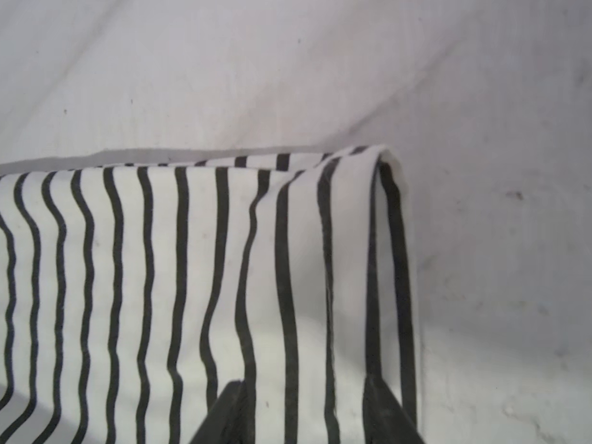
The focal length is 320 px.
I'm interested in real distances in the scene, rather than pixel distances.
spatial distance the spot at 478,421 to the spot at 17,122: 24.8 centimeters.
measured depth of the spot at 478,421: 11.0 centimeters.
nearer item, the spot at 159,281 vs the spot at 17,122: The spot at 159,281.
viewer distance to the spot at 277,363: 12.9 centimeters.
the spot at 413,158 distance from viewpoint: 11.2 centimeters.
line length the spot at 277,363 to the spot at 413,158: 8.9 centimeters.
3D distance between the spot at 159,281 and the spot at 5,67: 14.3 centimeters.
